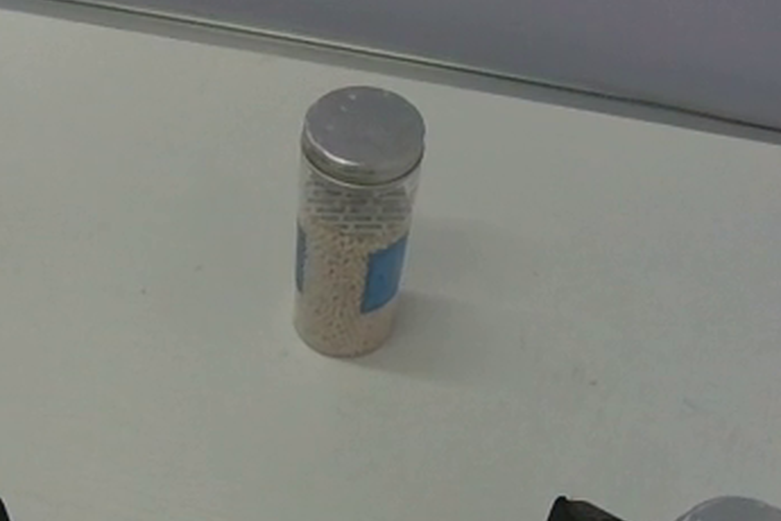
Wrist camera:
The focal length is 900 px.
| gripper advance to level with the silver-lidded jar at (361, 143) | 10.6 inches |
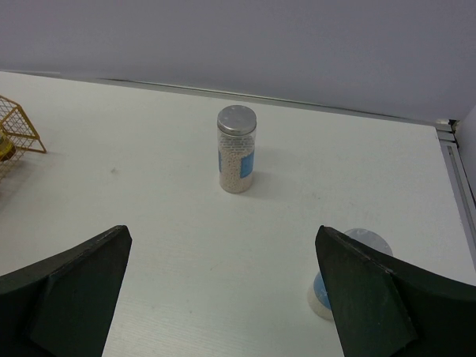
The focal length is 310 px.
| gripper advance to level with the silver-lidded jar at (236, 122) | 11.0 inches |
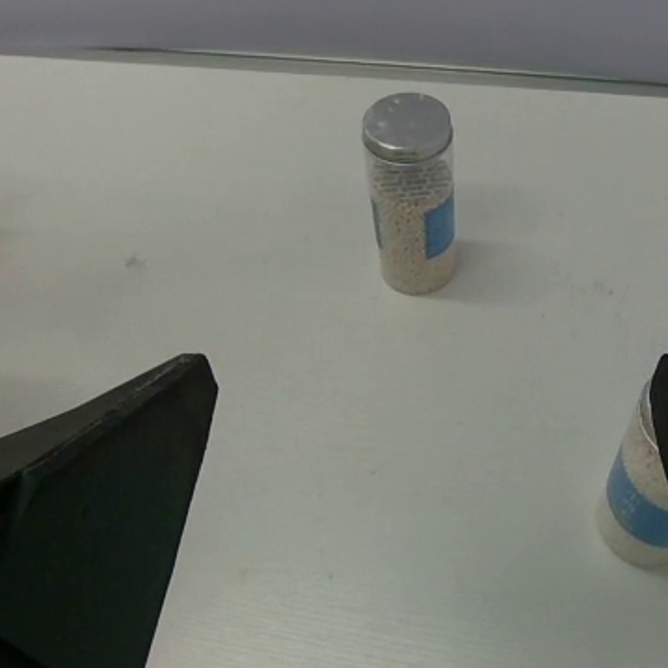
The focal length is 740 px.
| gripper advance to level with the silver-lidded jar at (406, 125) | 11.2 inches |
